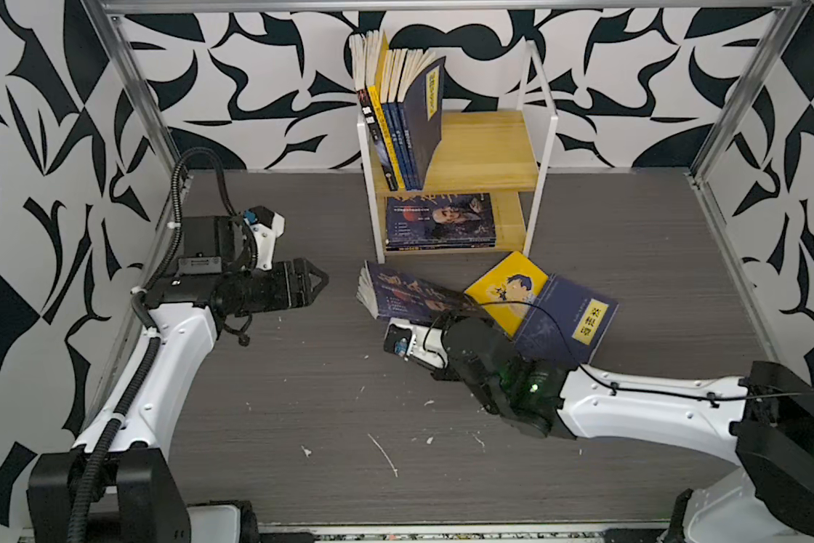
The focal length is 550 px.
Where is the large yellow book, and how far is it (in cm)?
(377, 88), 78.9 cm
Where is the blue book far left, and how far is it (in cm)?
(402, 80), 82.0 cm
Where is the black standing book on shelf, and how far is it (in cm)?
(362, 70), 79.2 cm
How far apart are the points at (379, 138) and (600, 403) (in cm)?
48.3
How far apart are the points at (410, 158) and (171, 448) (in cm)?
53.3
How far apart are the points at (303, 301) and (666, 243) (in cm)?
77.1
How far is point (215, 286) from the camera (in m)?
0.602
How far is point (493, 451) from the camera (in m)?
0.856
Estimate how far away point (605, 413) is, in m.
0.556
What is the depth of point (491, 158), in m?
0.989
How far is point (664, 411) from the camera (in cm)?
51.2
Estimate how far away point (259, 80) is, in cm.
110.7
